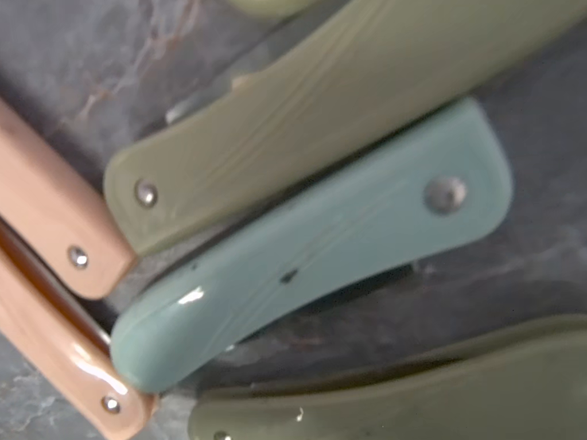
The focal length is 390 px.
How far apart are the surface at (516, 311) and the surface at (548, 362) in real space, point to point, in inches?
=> 0.4 inches
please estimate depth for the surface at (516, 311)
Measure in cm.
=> It's roughly 8.2 centimeters from the lens.
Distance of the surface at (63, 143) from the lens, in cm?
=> Roughly 9.0 centimeters from the viewpoint.
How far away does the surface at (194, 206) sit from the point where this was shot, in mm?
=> I'd say 79 millimeters.
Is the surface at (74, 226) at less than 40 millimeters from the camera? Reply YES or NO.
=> NO.
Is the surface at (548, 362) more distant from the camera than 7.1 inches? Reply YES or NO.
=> NO.
